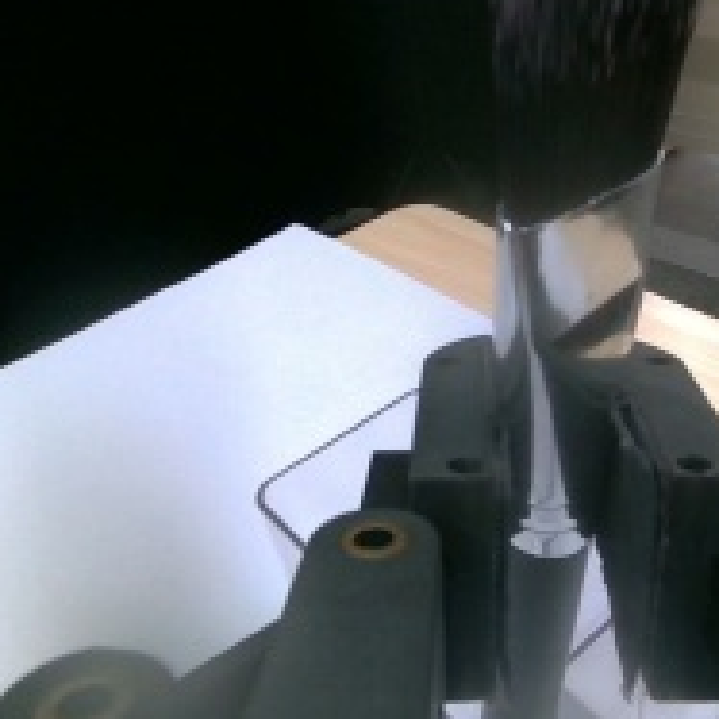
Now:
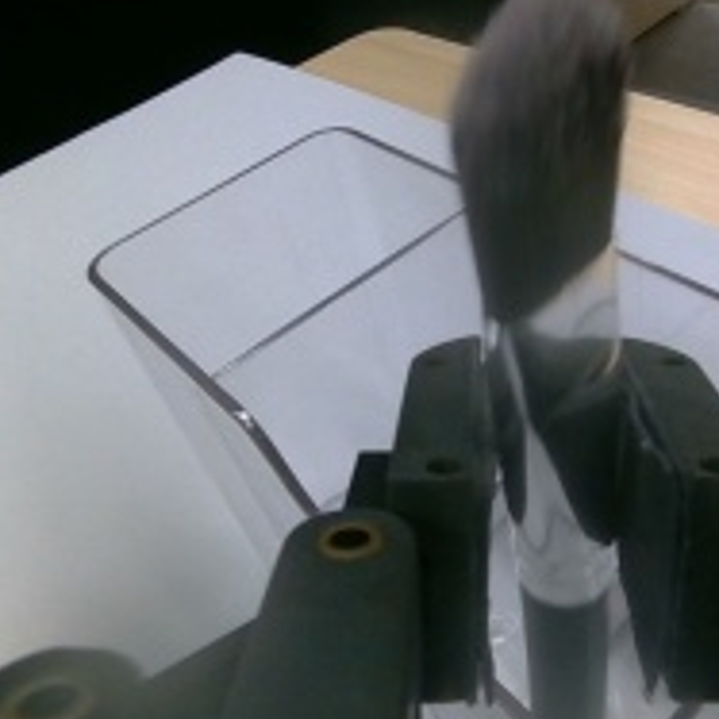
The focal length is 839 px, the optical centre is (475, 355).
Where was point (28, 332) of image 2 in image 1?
[116, 480]
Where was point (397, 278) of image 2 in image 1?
hidden
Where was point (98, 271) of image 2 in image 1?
[249, 498]
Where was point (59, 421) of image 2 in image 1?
[146, 565]
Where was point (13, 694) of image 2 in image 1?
on the gripper
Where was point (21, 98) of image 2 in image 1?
[81, 229]
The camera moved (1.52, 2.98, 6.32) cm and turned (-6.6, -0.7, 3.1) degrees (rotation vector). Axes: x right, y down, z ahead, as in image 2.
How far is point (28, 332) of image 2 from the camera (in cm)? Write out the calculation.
In image 1: (116, 480)
Lens distortion: small
Without the rotation = (116, 480) rotated by (6.6, 0.7, -3.1) degrees = (137, 401)
Shift in x = 137 - 28 = 109 px
Pixels from centre = 137 - 475 = -338 px
Depth = (focal length * move right - pixels from centre * move ahead) / shift = (839 * 1.52 - (-338) * 6.32) / 109 = (1275.28 - (-2136.16)) / 109 = 3411.44 / 109 = 31.3 cm
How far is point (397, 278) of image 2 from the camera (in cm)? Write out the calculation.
In image 1: hidden, so can't triangulate
Depth ≈ 14.9 cm
